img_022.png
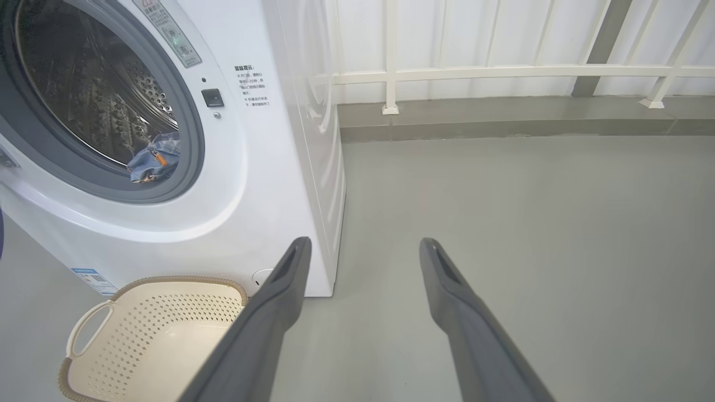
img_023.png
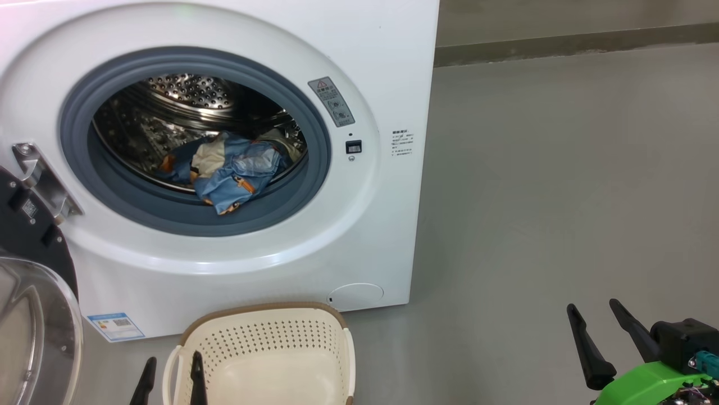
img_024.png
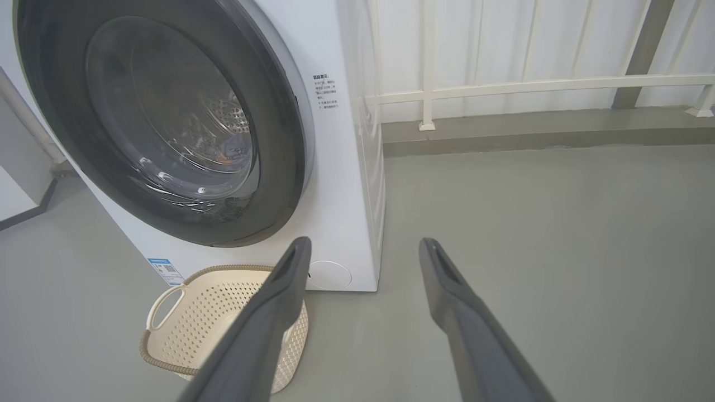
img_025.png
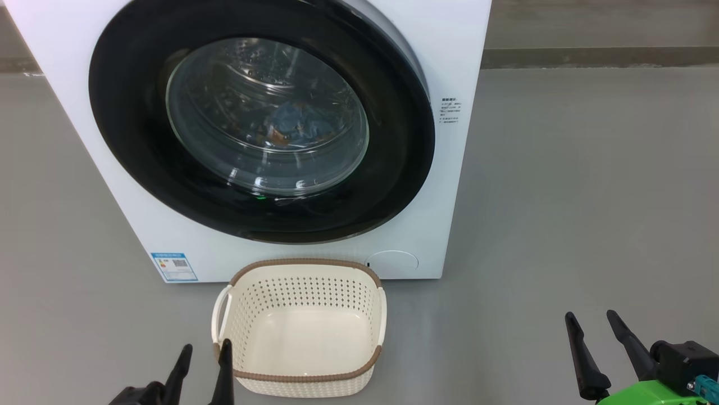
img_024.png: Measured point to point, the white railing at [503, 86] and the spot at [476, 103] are 167 mm apart.
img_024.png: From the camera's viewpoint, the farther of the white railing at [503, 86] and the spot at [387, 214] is the white railing at [503, 86].
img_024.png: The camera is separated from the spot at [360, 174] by 470 mm.
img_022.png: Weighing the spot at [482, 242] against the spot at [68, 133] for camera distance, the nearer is the spot at [68, 133].
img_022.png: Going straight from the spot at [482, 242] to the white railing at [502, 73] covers 818 mm.
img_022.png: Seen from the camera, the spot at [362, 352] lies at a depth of 559 mm.
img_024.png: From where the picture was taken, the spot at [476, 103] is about 1327 mm away.
